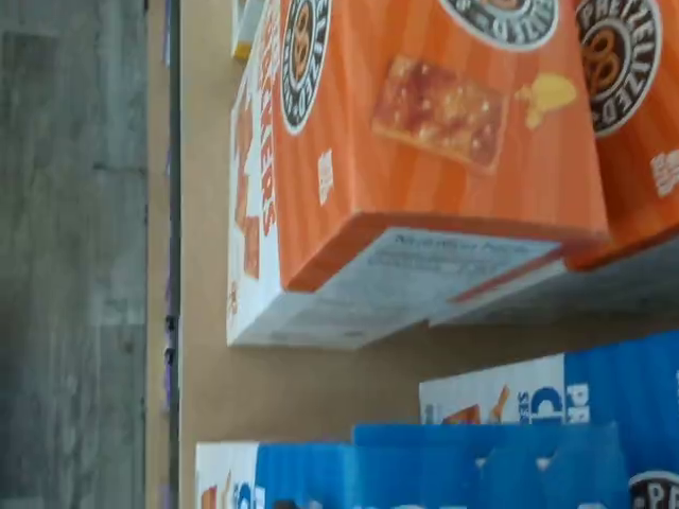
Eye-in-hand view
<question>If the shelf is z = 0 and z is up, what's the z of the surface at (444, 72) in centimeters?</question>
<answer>around 21.3 cm</answer>
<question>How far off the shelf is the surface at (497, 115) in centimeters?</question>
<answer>around 21.3 cm</answer>
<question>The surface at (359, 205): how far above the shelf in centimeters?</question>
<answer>around 21.0 cm</answer>
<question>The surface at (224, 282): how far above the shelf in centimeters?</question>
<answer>around 0.0 cm</answer>
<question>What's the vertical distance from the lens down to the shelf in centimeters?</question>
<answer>around 34.0 cm</answer>
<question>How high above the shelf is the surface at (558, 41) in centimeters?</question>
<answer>around 21.2 cm</answer>
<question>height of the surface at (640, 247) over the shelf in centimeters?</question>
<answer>around 16.4 cm</answer>
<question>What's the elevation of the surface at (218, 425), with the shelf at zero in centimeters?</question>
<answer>around 0.0 cm</answer>
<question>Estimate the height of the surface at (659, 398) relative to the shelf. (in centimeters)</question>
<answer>around 17.3 cm</answer>
